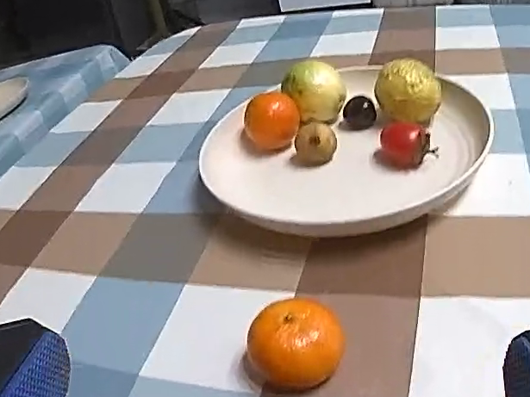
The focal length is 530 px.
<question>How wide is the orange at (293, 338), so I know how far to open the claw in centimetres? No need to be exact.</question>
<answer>4 cm</answer>
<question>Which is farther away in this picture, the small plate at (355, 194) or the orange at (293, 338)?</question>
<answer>Looks like the small plate.</answer>
